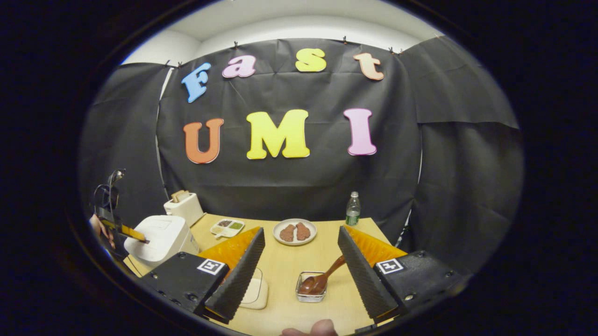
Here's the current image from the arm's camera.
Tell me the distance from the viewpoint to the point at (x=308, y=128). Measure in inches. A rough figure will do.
32 inches
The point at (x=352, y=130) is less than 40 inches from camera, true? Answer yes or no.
yes
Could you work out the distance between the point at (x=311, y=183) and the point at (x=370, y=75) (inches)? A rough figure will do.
36 inches
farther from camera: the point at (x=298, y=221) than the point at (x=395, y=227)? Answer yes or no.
no
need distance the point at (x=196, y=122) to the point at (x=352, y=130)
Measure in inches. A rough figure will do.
38 inches
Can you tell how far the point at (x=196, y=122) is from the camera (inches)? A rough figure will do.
30 inches
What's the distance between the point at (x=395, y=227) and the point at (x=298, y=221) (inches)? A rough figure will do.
29 inches
